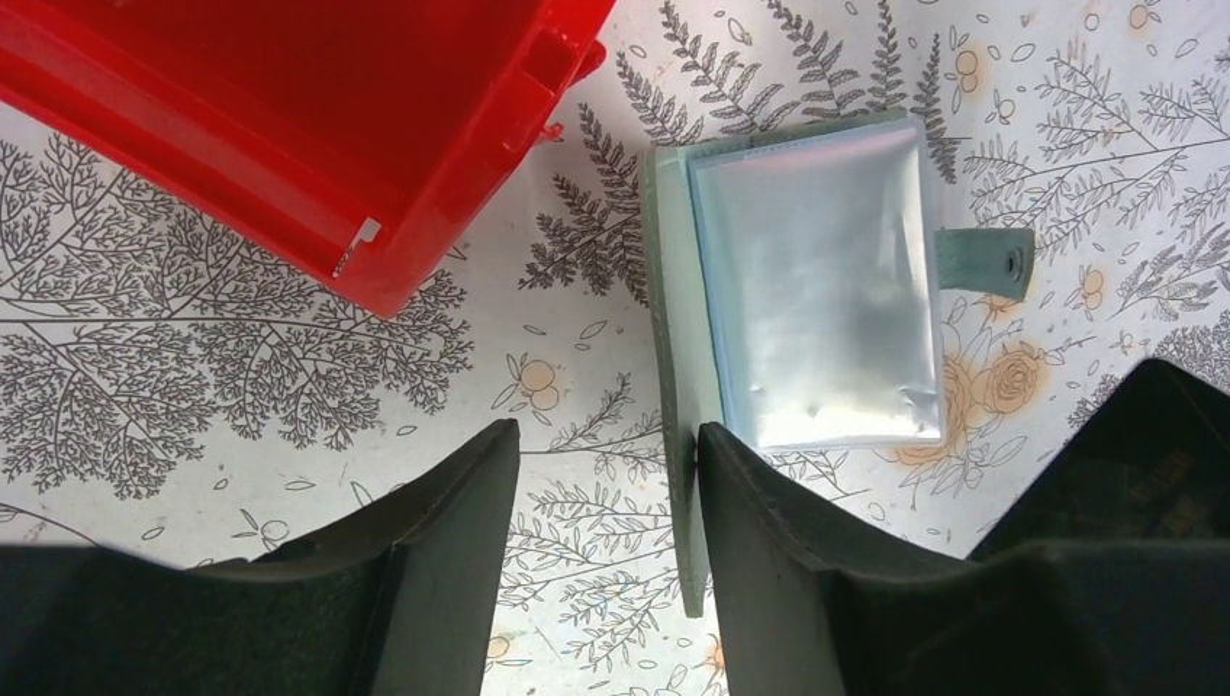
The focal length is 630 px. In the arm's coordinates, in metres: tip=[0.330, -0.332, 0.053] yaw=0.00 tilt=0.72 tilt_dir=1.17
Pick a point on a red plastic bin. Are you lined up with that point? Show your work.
Red plastic bin: pixel (335, 119)
Spot straight below the gripper: (562, 384)
Offset right in the picture ~ -0.057 m
Offset up in the picture ~ 0.075 m
Picture right, in the arm's axes = (cos(yaw), sin(yaw)) = (cos(0.00), sin(0.00)) = (1.000, 0.000)
Picture up, in the arm's axes = (-sin(yaw), cos(yaw)) = (0.000, 1.000)
Move = offset right * picture right + offset up * picture up = -0.057 * (1.000, 0.000) + 0.075 * (0.000, 1.000) = (-0.057, 0.075) m
Target = tip + move = (0.330, -0.332) + (-0.057, 0.075) = (0.273, -0.257) m
Length of the move = sqrt((-0.057)**2 + 0.075**2) = 0.094 m
Lined up (within 0.02 m)? 0.094 >= 0.02, so no
